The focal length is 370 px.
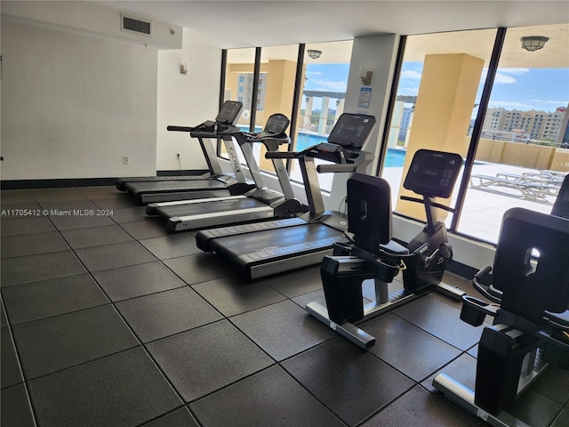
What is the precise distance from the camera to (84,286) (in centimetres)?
305

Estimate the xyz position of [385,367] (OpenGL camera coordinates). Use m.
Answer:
(0.66, -1.01, -2.42)

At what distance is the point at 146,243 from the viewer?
4082 millimetres

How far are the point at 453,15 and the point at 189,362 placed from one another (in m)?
3.85

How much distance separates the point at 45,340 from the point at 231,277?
1527 millimetres

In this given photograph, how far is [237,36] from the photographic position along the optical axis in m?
6.05

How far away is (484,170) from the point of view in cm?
439

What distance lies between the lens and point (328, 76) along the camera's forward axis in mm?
6410

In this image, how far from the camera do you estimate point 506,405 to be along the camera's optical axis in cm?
204

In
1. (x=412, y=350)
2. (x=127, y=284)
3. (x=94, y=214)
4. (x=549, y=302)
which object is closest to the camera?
(x=549, y=302)

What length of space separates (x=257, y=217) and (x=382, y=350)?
276 centimetres

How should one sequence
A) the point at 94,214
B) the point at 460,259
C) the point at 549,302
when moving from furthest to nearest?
the point at 94,214 → the point at 460,259 → the point at 549,302

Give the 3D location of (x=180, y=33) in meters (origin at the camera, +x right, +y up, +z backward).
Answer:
(-1.66, 2.85, -5.83)

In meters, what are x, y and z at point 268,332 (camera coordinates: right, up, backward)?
(-0.12, -0.86, -2.68)

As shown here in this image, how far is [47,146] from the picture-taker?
5652 millimetres

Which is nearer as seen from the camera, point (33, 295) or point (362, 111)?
point (33, 295)

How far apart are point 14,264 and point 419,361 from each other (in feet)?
11.3

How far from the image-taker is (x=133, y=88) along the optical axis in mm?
6199

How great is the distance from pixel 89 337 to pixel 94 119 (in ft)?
15.1

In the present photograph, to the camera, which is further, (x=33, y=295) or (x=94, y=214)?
(x=94, y=214)

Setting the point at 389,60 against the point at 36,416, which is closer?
the point at 36,416

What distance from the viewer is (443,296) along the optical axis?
352cm

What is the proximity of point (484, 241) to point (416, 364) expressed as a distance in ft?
6.90
